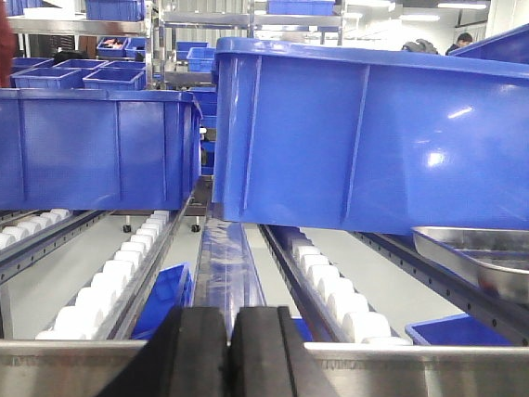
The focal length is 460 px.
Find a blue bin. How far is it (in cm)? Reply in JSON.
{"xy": [372, 140], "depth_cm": 44.3}
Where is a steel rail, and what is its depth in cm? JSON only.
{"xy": [46, 389], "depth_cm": 18.0}
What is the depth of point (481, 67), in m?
0.417
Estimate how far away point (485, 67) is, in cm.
41.8
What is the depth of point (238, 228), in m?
0.472
